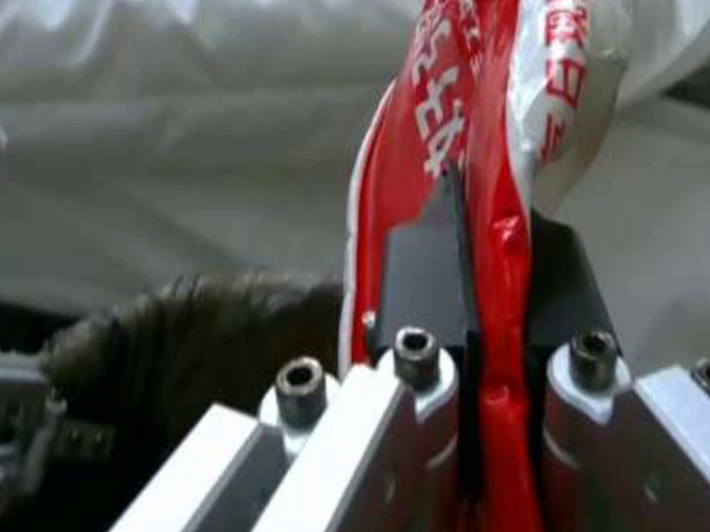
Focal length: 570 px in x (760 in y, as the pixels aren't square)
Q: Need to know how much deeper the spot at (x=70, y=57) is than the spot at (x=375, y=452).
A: Estimated 0.251 meters.
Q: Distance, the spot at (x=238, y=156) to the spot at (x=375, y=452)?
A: They're about 0.307 meters apart.
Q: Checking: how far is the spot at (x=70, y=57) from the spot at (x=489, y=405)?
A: It's about 0.307 meters.
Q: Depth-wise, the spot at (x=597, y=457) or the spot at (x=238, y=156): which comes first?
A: The spot at (x=597, y=457) is nearer the lens.
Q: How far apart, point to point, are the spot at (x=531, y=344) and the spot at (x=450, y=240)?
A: About 0.028 meters.
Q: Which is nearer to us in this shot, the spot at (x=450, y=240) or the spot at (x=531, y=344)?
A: The closer one is the spot at (x=531, y=344).
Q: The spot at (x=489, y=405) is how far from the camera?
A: It's 0.097 meters away.
